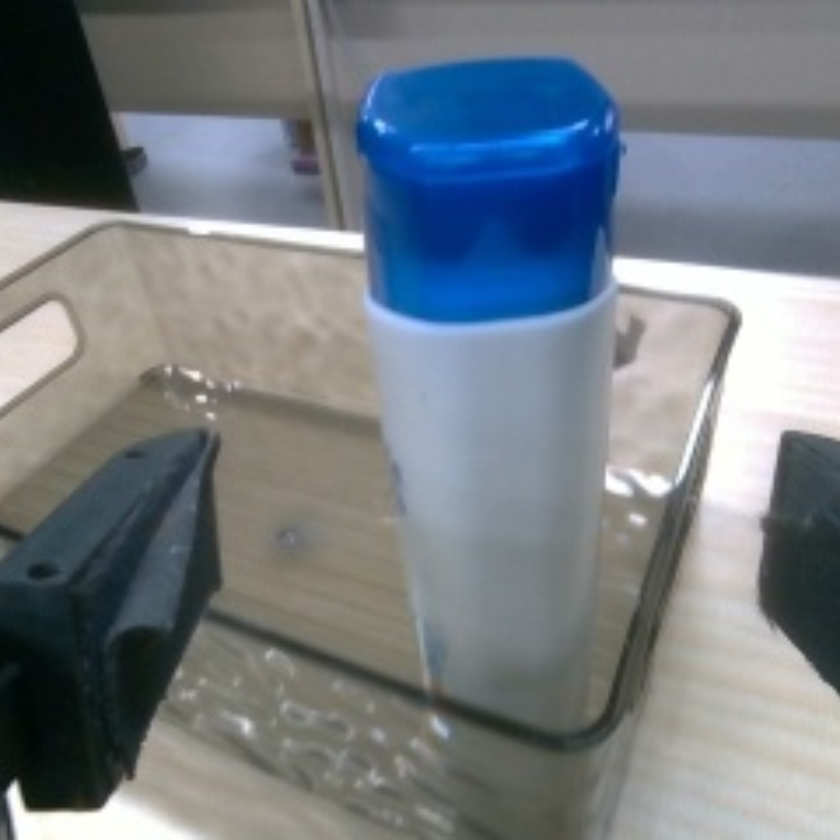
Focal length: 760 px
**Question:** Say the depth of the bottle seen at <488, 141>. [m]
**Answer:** 0.086 m

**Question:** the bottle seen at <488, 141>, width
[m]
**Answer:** 0.031 m

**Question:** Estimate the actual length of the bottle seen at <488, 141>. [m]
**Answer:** 0.106 m

